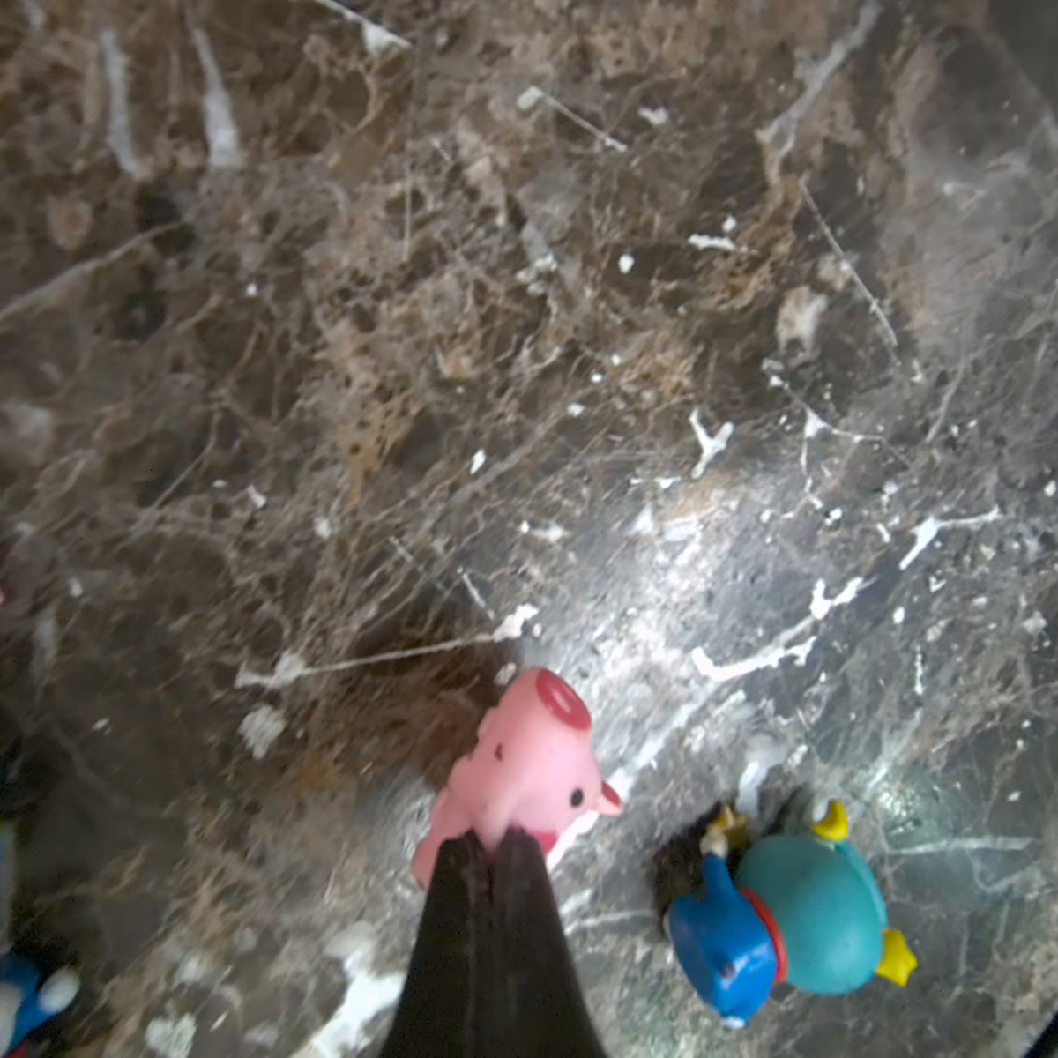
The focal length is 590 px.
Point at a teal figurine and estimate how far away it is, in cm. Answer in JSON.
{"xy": [783, 920], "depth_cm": 12.4}
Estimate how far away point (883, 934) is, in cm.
13.1
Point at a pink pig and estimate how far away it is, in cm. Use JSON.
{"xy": [530, 780], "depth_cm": 9.6}
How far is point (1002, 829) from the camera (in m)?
0.160
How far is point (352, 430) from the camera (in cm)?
12.0
